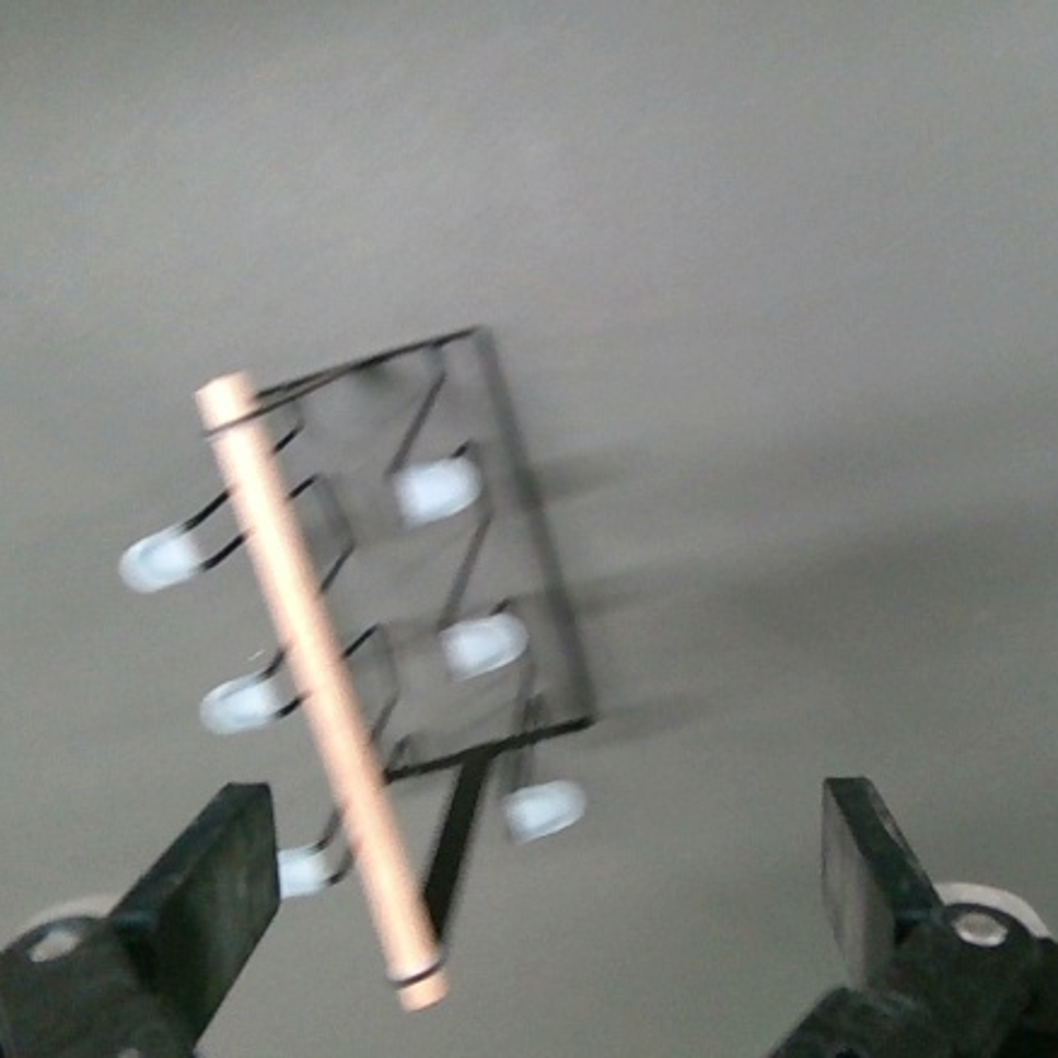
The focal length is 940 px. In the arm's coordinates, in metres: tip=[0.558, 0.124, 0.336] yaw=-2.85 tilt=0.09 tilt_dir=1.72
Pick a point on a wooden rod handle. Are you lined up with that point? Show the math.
Wooden rod handle: at (322, 684)
Spot straight below the gripper: (600, 493)
Gap right in the picture: about -0.095 m
Gap up in the picture: about -0.034 m
Picture right, in the arm's axes = (cos(yaw), sin(yaw)) = (cos(-2.85), sin(-2.85)) = (-0.958, -0.287)
Picture up, in the arm's axes = (-sin(yaw), cos(yaw)) = (0.287, -0.958)
Move = gap right * picture right + gap up * picture up = -0.095 * (-0.958, -0.287) + (-0.034) * (0.287, -0.958) = (0.081, 0.060) m
Target = tip + move = (0.558, 0.124) + (0.081, 0.060) = (0.639, 0.184) m
Distance to move = sqrt(0.081^2 + 0.060^2) = 0.101 m
Lined up (within 0.02 m)? 0.101 >= 0.02, so no
